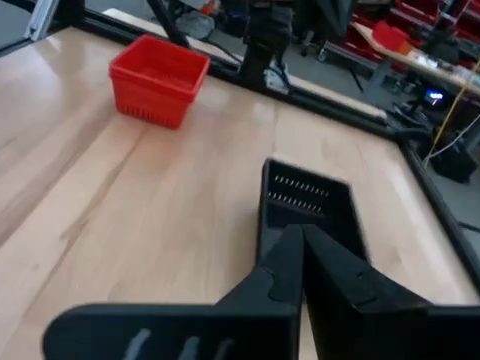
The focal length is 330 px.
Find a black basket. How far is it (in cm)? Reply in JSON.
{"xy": [305, 198], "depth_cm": 40.6}
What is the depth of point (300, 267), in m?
0.07
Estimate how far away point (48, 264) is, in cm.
26.3
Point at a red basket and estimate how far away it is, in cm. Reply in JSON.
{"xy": [157, 70], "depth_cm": 52.6}
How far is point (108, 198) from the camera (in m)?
0.34
